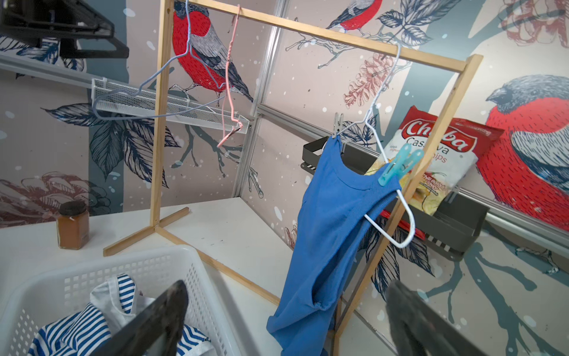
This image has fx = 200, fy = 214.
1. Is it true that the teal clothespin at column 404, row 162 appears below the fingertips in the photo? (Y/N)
N
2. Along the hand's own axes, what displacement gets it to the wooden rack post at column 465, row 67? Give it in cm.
right: 26.4, up: 9.0, forward: 27.0
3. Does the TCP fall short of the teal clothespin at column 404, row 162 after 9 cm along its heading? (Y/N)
Y
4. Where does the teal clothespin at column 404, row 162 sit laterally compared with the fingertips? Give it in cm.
right: 13.9
